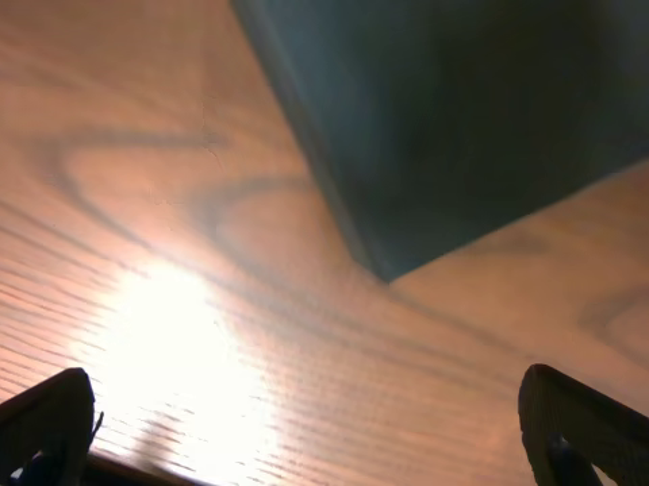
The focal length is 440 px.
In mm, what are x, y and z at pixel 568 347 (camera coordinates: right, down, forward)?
(143, 62, 265)

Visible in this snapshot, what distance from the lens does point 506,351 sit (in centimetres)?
26.3

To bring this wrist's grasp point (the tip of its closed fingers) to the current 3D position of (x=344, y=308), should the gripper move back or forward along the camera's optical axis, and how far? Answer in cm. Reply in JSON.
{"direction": "forward", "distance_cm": 16.1}

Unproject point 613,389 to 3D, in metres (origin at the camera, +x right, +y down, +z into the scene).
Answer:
(0.171, 0.087, 0.269)

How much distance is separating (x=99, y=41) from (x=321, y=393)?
0.24m

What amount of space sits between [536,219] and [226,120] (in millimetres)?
186

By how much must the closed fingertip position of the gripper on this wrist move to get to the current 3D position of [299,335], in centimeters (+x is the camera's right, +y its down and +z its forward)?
(-0.9, 1.9, 16.0)

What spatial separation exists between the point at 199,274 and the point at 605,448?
214mm

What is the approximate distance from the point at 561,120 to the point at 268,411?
238 mm

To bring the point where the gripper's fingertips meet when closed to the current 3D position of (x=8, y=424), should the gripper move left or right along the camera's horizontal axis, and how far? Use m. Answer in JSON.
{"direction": "left", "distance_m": 0.048}

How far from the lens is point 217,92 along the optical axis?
0.24 metres

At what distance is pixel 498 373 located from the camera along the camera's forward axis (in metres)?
0.26

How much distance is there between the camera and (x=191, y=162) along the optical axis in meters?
0.24

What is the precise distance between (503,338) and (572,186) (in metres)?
0.10

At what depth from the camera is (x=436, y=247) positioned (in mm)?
257

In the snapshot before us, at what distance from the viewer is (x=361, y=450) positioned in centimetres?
26.1

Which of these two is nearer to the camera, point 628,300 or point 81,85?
point 81,85

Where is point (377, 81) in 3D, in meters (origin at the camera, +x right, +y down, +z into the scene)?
(0.030, -0.091, 0.248)

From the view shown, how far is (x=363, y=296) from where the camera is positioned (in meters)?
0.26

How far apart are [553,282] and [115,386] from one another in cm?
26.3

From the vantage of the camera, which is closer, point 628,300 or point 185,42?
point 185,42

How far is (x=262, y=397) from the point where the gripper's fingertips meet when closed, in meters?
0.17

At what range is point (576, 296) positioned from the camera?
0.26 metres

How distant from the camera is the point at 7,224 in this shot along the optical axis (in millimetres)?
239
